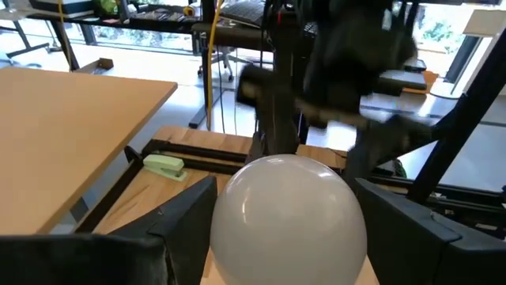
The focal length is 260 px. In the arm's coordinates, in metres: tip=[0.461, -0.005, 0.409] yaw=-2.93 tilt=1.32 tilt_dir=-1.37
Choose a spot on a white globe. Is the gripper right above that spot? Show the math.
White globe: at (288, 218)
Spot straight below the gripper: (278, 189)
Gap right in the picture ≈ 0.000 m
Gap up in the picture ≈ -0.025 m
Picture right, in the arm's axes = (cos(yaw), sin(yaw)) = (cos(-2.93), sin(-2.93)) = (-0.978, -0.210)
Picture up, in the arm's axes = (-sin(yaw), cos(yaw)) = (0.210, -0.978)
Move = gap right × picture right + gap up × picture up = 0.000 × (-0.978, -0.210) + (-0.025) × (0.210, -0.978) = (-0.005, 0.024) m
Goal = tip + move = (0.461, -0.005) + (-0.005, 0.024) = (0.456, 0.019) m
Distance to move = √((-0.005)² + 0.024²) = 0.025 m
Lined up (within 0.02 m)? 0.025 ≥ 0.02, so no
